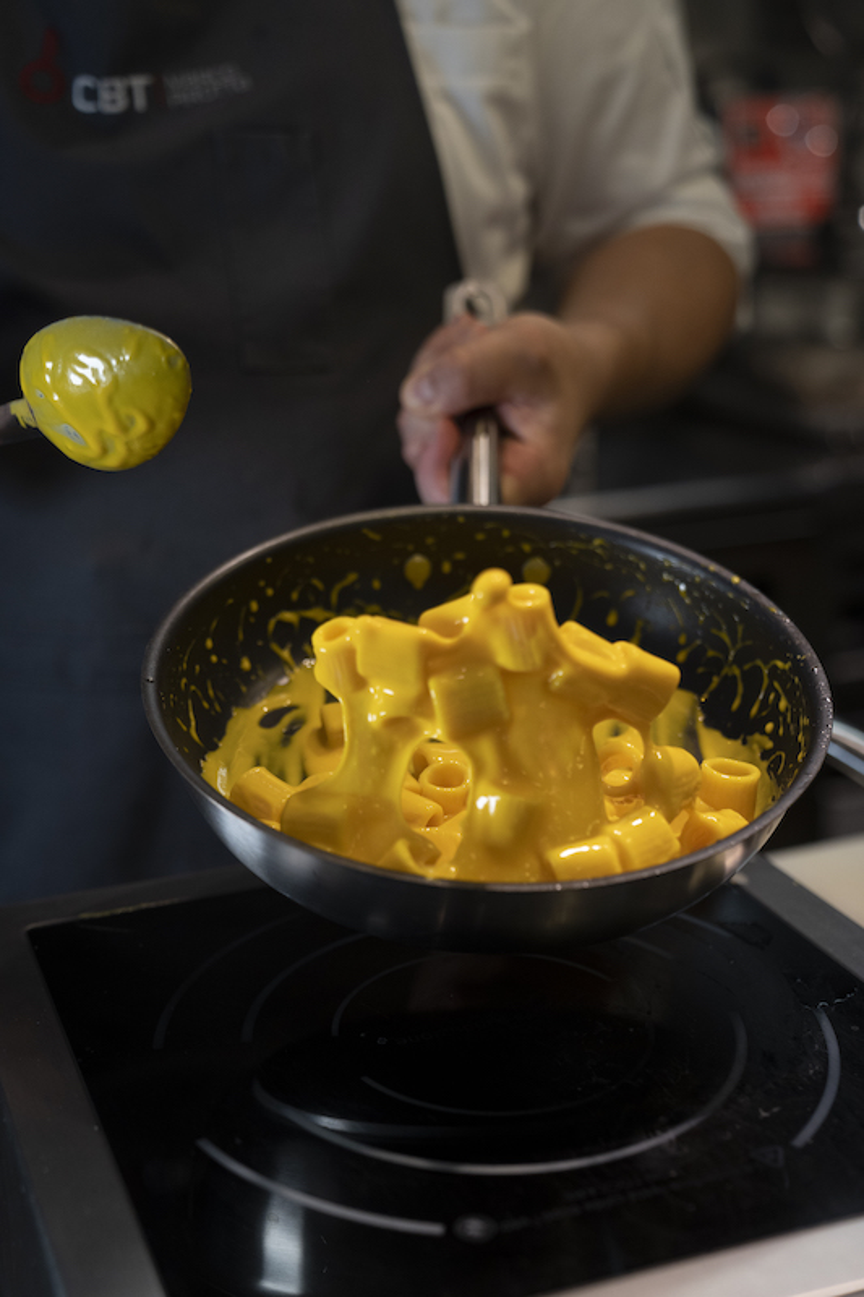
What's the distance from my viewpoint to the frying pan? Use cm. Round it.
It's roughly 73 centimeters from the lens.
